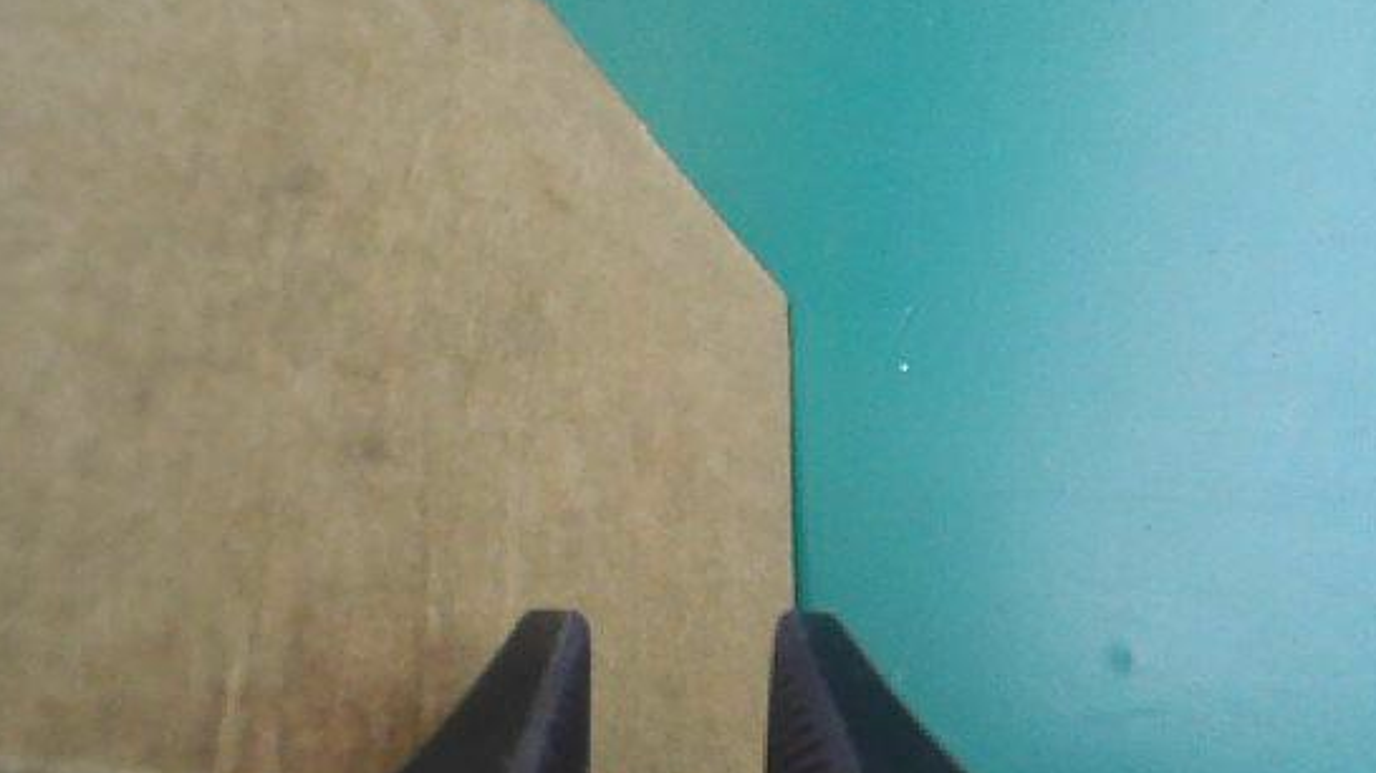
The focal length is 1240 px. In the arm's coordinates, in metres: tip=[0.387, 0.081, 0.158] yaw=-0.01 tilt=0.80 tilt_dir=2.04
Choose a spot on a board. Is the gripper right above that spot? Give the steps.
Board: pixel (238, 332)
Where the gripper would land: (906, 742)
Offset right in the picture ≈ -0.021 m
Offset up in the picture ≈ 0.027 m
Picture right, in the arm's axes = (cos(yaw), sin(yaw)) = (cos(-0.01), sin(-0.01)) = (1.000, -0.010)
Picture up, in the arm's axes = (-sin(yaw), cos(yaw)) = (0.010, 1.000)
Move = offset right · picture right + offset up · picture up = -0.021 · (1.000, -0.010) + 0.027 · (0.010, 1.000) = (-0.021, 0.027) m
Goal = tip + move = (0.387, 0.081) + (-0.021, 0.027) = (0.366, 0.108) m
Length of the move = √((-0.021)² + 0.027²) = 0.034 m
Lined up (within 0.02 m)? 0.034 ≥ 0.02, so no
